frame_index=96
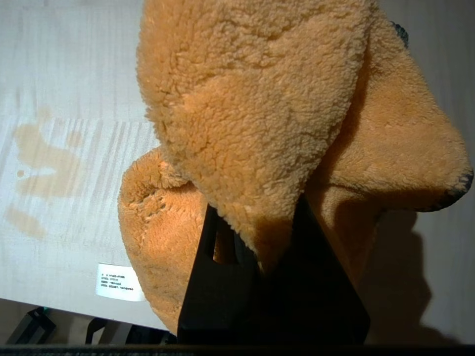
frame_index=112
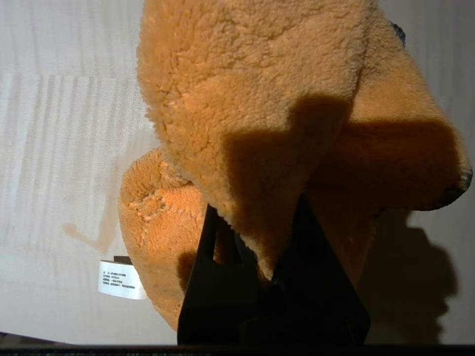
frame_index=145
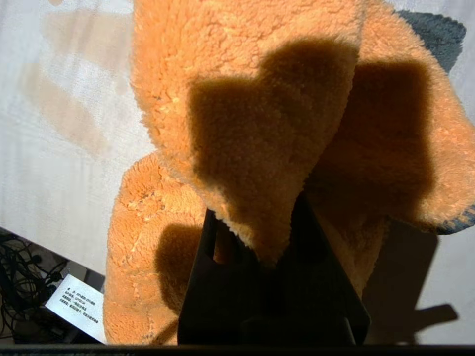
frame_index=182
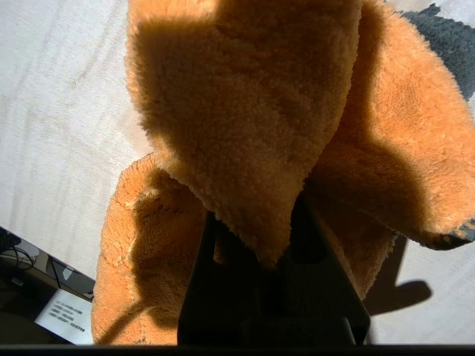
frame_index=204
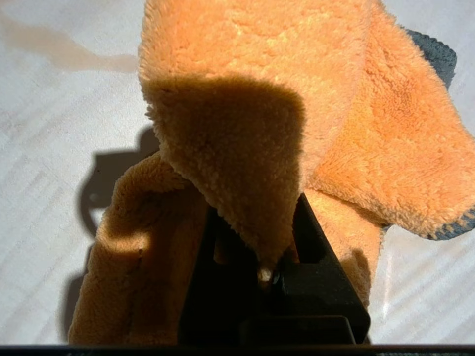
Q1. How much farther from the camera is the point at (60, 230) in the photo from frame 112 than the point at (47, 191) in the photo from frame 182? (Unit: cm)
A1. 8.2 cm

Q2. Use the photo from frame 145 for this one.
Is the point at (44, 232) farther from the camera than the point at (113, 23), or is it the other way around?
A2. the point at (44, 232)

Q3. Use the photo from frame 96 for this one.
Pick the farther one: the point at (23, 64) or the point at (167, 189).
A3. the point at (23, 64)

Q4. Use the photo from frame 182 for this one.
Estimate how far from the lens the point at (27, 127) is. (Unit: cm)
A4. 14.3 cm

